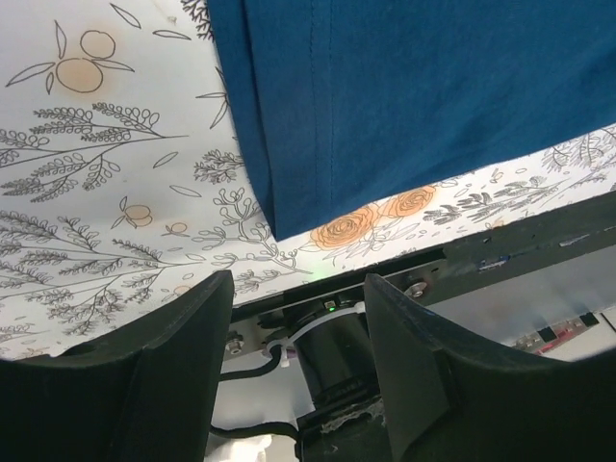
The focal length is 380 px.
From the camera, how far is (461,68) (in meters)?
0.14

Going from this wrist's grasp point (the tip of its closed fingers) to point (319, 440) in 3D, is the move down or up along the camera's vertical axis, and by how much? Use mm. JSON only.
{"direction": "down", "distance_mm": 100}

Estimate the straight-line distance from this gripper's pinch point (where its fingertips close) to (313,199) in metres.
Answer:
0.04

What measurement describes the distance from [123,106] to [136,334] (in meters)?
0.07

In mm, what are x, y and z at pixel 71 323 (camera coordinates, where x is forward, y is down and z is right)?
(204, 49, -125)

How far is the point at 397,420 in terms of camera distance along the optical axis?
9.8 centimetres

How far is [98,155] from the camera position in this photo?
12.8 cm

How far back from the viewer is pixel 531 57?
143mm

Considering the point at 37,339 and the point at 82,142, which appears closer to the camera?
the point at 82,142

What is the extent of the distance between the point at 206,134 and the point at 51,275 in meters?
0.10

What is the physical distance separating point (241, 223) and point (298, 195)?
33 mm

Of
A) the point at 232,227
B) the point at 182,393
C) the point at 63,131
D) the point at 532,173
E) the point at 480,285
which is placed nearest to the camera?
the point at 182,393

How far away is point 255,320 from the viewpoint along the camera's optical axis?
0.27 meters

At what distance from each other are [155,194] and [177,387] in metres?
0.09

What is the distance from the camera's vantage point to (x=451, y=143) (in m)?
0.17

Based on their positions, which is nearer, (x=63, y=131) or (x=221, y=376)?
(x=63, y=131)

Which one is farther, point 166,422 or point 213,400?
point 213,400

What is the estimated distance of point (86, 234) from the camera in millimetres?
155

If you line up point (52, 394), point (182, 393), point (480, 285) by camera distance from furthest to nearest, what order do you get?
1. point (480, 285)
2. point (182, 393)
3. point (52, 394)

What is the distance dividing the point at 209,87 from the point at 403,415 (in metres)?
0.11

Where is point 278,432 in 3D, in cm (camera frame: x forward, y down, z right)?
(24.5, 12.9, -1.4)

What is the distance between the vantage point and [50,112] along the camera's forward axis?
11.1cm

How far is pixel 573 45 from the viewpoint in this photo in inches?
5.74

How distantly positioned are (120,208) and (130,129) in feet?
0.13

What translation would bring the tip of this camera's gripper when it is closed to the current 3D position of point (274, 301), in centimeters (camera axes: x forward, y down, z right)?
(11.5, 2.9, -1.7)

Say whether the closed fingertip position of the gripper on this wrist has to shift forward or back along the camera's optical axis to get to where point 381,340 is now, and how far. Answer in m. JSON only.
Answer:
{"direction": "back", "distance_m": 0.034}

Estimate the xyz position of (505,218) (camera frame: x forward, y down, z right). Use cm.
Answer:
(27.2, -1.2, 14.9)
